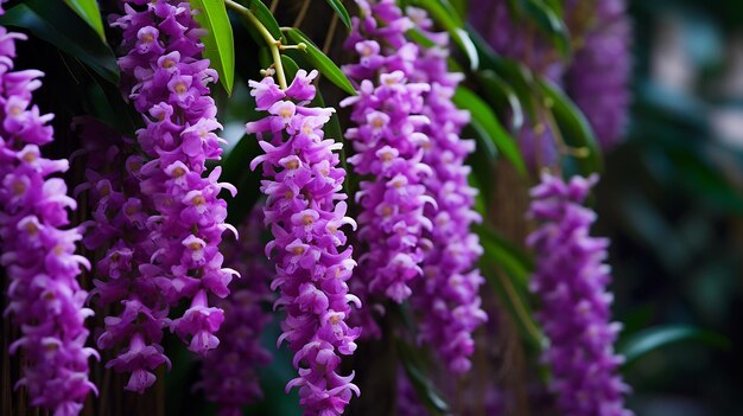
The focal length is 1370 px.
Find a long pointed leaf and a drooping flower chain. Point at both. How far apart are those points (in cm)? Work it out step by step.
Long pointed leaf: at (666, 339), depth ≈ 131.6 cm
Drooping flower chain: at (450, 215), depth ≈ 105.9 cm
Offset across the image ≈ 25.3 cm
Depth offset = 131.6 - 105.9 = 25.7 cm
Total distance = √(offset across the image² + depth offset²) = √(25.3² + 25.7²) = 36.1 cm
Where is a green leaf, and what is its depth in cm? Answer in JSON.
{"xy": [510, 280], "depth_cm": 128.3}
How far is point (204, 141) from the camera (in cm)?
89.9
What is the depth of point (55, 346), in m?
0.84
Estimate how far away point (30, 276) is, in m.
0.84
